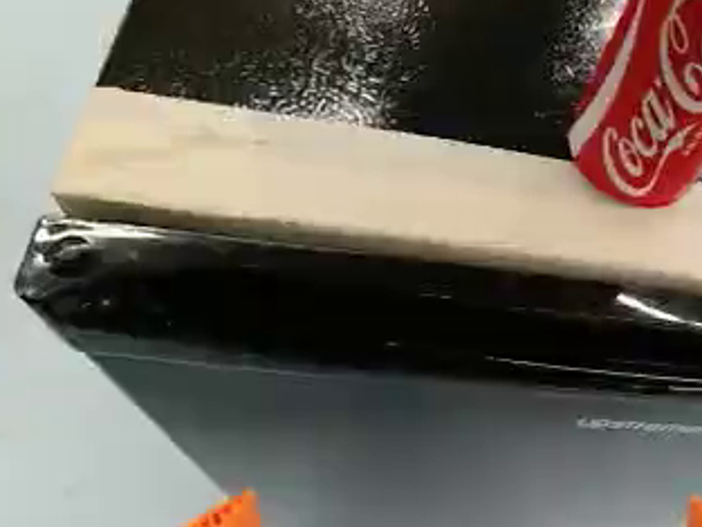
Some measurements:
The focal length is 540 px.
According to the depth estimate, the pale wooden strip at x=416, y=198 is 22.9 cm from the camera.
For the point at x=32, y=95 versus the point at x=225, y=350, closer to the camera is the point at x=225, y=350.
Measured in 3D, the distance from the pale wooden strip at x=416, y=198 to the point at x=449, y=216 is 1.6 cm.
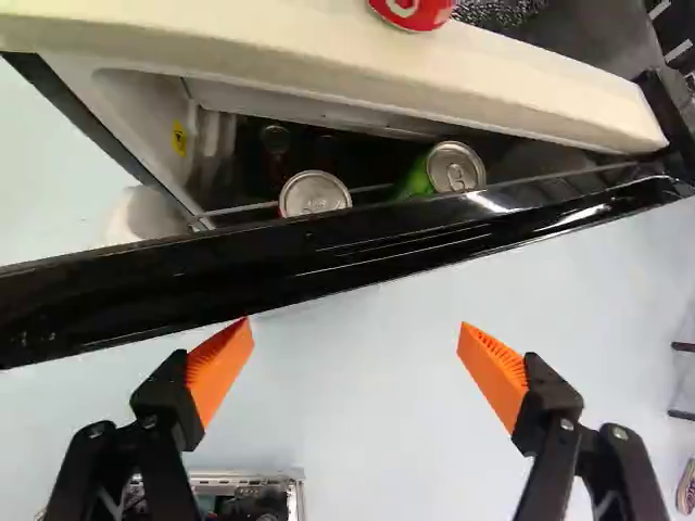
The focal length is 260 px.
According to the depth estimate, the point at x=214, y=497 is 67.9 cm from the camera.
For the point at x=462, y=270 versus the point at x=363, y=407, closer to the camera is the point at x=363, y=407.
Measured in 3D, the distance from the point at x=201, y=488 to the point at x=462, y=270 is 109.0 cm.
